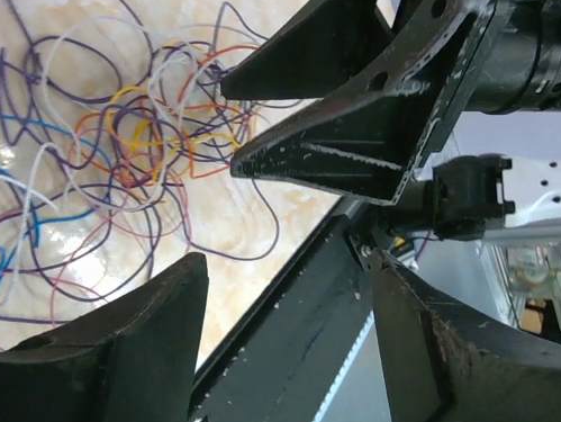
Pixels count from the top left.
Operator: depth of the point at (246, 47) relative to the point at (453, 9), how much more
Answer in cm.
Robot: 26.1 centimetres
